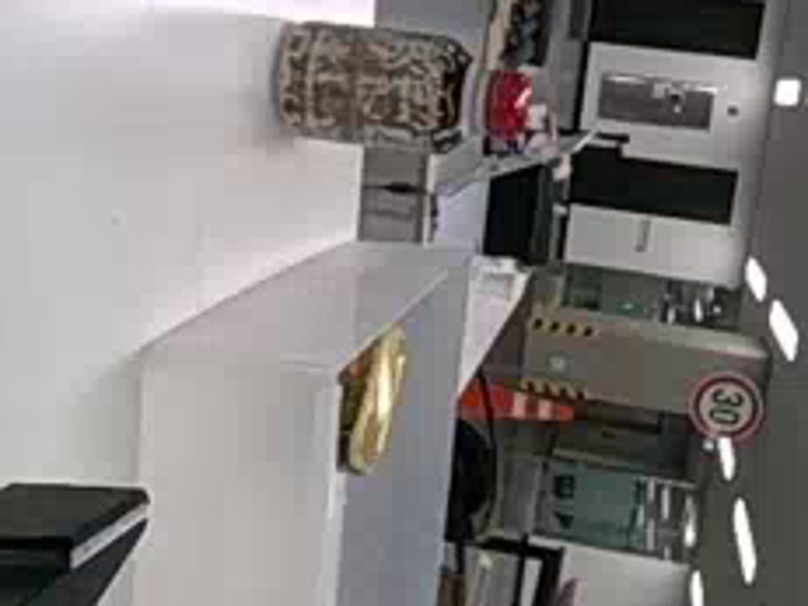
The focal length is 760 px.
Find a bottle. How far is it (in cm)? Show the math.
Pixel: (369, 82)
Edges: (273, 75), (464, 96)
Apparent size = sqrt((464 - 273)**2 + (96 - 75)**2) = 192 px
Actual size ~ 10.4 cm
Depth = focal length * actual size / apparent size = 760 * 10.4 / 192 = 41.2 cm
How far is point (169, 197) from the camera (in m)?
0.331
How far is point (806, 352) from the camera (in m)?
6.710
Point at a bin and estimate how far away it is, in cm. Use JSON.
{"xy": [232, 439], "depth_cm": 31.7}
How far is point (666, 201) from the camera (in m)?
9.879
